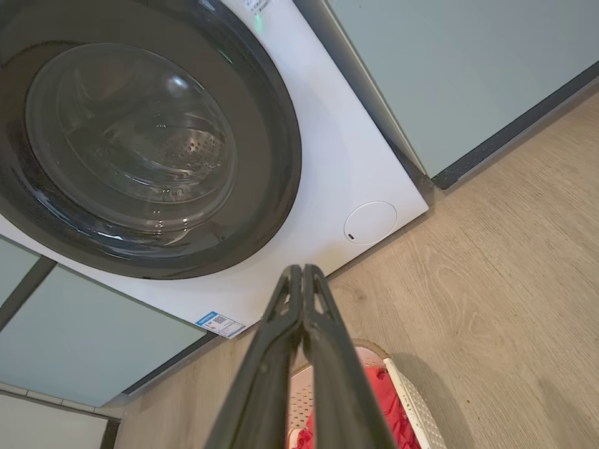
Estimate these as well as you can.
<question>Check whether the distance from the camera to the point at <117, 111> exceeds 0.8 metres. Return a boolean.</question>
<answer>false</answer>
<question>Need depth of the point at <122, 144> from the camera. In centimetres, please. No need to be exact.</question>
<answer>It's about 48 centimetres away.</answer>
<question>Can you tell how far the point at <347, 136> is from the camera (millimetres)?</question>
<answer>Approximately 507 millimetres.</answer>
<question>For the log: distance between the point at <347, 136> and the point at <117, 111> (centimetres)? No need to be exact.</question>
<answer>Looks like 35 centimetres.</answer>
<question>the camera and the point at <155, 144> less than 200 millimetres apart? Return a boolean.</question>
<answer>false</answer>
